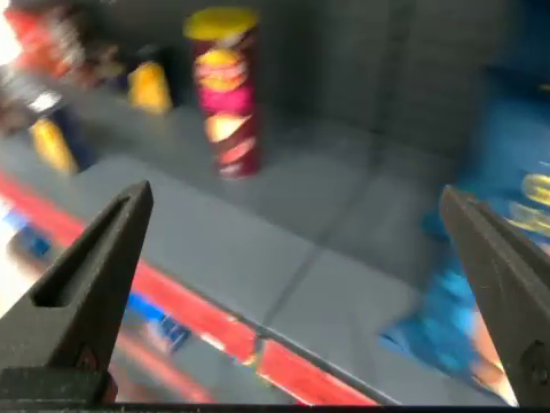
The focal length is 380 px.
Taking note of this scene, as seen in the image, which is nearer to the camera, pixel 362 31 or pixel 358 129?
pixel 362 31

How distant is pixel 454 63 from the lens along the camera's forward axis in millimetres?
402

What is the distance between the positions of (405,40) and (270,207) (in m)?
0.247

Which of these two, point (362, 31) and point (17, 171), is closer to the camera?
point (362, 31)

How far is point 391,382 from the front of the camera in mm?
334

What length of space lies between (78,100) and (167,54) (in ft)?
0.693

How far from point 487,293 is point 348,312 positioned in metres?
0.296

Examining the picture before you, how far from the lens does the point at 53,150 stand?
1.709ft

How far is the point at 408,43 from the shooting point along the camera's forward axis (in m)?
0.413

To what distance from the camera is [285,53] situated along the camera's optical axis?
504mm

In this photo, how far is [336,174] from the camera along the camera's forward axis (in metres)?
0.524

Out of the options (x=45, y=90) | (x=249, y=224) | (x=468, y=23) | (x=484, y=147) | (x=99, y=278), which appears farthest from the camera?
(x=45, y=90)

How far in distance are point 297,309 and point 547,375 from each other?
0.318 m

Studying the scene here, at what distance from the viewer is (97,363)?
0.083 meters

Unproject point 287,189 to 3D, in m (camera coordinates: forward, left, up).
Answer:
(0.506, -0.016, 0.022)

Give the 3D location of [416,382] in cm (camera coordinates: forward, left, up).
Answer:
(33.3, -12.6, -15.6)

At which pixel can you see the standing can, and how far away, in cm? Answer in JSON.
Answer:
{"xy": [226, 92], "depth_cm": 43.6}

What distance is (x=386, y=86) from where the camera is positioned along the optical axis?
1.509 feet
